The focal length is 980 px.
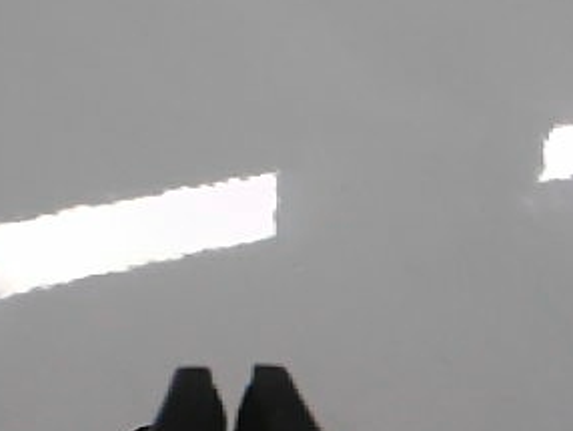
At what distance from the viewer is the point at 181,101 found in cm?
45.7

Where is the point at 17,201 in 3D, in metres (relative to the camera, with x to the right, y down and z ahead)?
(-0.110, -0.006, 0.397)

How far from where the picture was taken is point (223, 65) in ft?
1.572

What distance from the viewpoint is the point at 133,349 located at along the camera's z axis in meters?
0.380

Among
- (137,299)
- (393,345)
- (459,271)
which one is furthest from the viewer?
(459,271)

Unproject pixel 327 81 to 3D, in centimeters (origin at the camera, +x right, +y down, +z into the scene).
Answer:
(2.1, -6.8, 49.9)

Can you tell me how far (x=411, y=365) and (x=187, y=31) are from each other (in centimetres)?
19.4

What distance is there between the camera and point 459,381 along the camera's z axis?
1.400 feet

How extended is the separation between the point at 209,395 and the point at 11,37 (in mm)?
370

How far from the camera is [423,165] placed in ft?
1.607

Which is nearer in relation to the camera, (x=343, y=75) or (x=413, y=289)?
(x=413, y=289)

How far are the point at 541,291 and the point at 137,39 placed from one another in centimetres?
22.5

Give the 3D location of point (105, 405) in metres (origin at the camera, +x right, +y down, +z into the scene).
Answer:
(-0.067, 0.070, 0.365)

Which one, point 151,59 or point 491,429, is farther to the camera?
point 151,59

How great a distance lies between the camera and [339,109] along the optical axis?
0.490 metres

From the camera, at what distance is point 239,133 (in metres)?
0.459

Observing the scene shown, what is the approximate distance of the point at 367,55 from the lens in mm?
519

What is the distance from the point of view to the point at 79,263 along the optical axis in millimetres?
392

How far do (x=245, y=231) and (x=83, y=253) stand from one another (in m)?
0.073

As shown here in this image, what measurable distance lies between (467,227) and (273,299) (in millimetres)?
114

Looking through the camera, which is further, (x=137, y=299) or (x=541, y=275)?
(x=541, y=275)

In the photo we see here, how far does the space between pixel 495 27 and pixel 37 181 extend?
0.293 m

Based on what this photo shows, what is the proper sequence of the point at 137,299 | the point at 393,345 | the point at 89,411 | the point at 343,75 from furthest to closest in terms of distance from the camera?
the point at 343,75, the point at 393,345, the point at 137,299, the point at 89,411
